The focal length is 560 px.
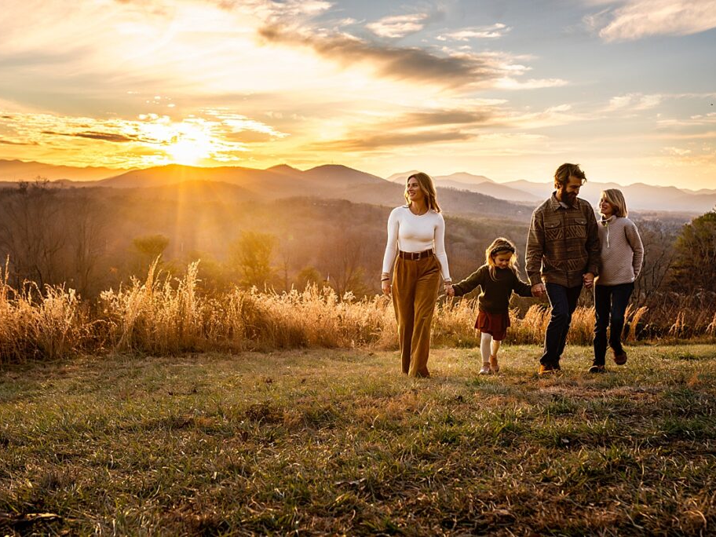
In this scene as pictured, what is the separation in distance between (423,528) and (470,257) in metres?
73.6

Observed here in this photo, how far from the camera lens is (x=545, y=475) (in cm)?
306

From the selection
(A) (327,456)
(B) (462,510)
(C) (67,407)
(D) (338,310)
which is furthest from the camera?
(D) (338,310)

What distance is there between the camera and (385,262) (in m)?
6.48

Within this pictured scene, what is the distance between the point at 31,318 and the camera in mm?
8318

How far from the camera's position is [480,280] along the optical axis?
679 centimetres

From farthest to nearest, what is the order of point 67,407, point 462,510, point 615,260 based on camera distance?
point 615,260 → point 67,407 → point 462,510

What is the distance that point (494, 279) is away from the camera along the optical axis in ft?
22.1

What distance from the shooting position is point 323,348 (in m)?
9.95

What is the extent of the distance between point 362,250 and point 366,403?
2535 inches

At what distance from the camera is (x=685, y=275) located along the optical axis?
34.1 metres

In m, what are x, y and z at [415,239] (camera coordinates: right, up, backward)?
(0.64, 0.32, -6.26)

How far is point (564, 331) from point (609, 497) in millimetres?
3568

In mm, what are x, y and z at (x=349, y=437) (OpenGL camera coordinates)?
(-57, -1146, -3793)

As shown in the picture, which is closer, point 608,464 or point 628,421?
point 608,464

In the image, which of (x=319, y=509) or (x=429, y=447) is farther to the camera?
(x=429, y=447)

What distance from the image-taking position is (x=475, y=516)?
2.74 meters

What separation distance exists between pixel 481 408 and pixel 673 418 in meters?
1.27

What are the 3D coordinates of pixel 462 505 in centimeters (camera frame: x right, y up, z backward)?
(52, -118, -281)

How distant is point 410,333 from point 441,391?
156cm

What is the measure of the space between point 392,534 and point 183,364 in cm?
594

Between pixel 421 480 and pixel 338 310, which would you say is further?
pixel 338 310

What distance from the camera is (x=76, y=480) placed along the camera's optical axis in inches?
127
